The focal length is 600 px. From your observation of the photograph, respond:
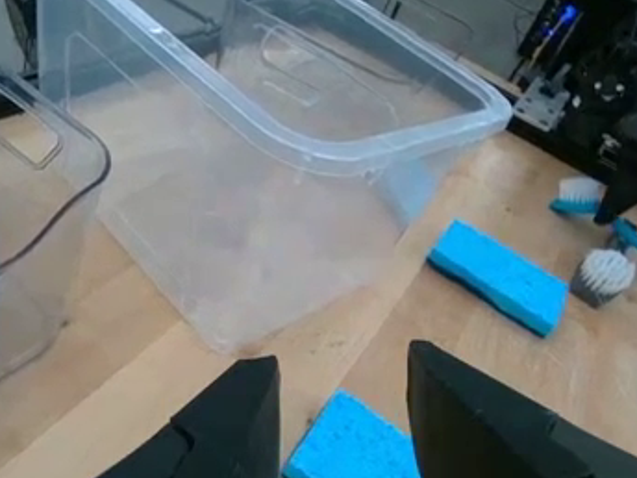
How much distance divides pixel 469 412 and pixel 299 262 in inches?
9.14

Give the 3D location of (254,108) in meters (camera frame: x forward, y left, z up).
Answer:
(0.238, 0.026, 0.051)

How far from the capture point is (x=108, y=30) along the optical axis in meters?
0.291

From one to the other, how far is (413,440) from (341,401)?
0.217 metres

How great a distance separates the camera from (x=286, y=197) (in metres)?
0.250

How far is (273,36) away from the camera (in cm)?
45.2

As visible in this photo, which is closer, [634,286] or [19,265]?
[19,265]

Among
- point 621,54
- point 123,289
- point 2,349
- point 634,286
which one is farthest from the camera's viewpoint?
point 621,54

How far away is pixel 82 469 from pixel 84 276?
0.120 meters

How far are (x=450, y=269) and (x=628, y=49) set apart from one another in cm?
35.3

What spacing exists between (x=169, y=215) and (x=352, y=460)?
155mm

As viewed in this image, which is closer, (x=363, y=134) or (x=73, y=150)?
(x=73, y=150)

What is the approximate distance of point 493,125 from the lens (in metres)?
0.316

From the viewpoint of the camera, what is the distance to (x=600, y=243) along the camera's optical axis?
593 mm

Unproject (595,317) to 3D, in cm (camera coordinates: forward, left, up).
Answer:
(49.0, -22.0, -6.3)

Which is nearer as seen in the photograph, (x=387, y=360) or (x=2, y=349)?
(x=2, y=349)

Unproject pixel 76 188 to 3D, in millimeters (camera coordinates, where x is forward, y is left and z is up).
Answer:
(259, 107, 23)

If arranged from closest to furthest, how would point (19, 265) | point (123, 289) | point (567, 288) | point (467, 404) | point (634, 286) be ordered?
point (467, 404)
point (19, 265)
point (123, 289)
point (567, 288)
point (634, 286)

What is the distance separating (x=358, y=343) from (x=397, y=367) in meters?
0.028

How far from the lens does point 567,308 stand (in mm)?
487

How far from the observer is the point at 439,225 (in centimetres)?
51.7

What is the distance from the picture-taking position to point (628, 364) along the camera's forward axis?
1.504ft

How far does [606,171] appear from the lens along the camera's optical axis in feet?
2.327
